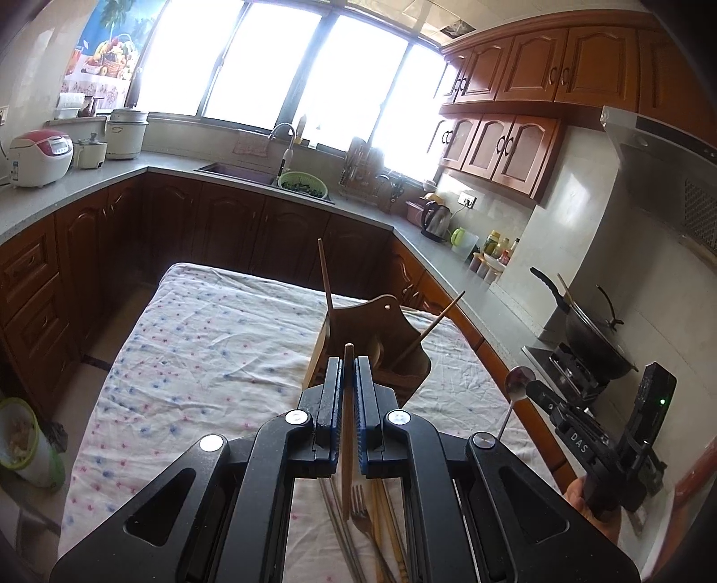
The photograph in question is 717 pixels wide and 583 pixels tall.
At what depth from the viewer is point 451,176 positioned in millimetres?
1980

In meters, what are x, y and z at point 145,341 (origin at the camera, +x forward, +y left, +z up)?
(0.353, 0.317, -0.075)

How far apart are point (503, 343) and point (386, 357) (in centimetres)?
51.8

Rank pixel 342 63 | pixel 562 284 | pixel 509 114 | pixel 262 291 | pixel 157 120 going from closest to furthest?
pixel 262 291 → pixel 562 284 → pixel 509 114 → pixel 157 120 → pixel 342 63

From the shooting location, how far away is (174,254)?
1.360m

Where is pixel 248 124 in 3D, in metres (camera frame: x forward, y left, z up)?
(1.683, 0.716, 1.259)

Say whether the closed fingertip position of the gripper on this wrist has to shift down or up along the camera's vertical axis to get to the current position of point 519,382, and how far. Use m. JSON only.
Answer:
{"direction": "down", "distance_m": 0.056}

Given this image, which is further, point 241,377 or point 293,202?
point 293,202

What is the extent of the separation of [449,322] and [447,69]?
1908 millimetres

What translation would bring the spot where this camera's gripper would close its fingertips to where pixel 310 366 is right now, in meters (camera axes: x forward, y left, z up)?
(0.244, 0.047, -0.065)

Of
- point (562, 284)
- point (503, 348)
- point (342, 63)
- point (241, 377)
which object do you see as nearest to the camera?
point (241, 377)

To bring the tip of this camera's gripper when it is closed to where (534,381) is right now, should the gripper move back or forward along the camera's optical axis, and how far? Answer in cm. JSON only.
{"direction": "forward", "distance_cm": 9.2}

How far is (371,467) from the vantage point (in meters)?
0.064

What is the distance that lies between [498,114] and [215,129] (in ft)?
5.863

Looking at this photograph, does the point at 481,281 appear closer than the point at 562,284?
No

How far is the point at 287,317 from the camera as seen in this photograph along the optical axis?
1.820 feet

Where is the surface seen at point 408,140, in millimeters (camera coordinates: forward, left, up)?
(1941, -509, 1235)

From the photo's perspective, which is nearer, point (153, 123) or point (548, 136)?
point (548, 136)

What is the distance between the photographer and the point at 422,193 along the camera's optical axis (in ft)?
6.614

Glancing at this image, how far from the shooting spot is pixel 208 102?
1527 millimetres

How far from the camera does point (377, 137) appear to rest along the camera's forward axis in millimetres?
1900

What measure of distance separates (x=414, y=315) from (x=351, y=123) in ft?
5.661

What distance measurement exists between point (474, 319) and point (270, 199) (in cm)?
109.6

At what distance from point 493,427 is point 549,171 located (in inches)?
41.35

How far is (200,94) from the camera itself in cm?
146.6

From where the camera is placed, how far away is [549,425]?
0.462 meters

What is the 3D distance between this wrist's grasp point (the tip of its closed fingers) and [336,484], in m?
0.255
